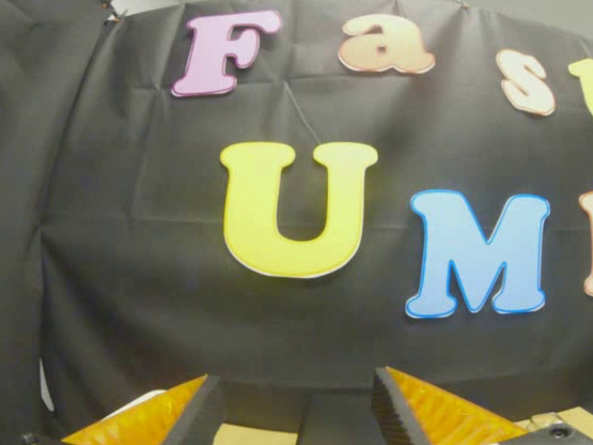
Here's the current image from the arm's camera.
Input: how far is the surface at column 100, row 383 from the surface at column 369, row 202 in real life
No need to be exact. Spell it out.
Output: fifty-four centimetres
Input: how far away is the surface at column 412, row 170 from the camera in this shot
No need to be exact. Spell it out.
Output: forty-six centimetres
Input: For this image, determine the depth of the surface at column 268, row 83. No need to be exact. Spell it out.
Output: fifty-one centimetres
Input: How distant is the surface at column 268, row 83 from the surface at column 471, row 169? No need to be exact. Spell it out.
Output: thirty-five centimetres
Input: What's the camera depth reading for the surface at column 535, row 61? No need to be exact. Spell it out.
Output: forty-seven centimetres
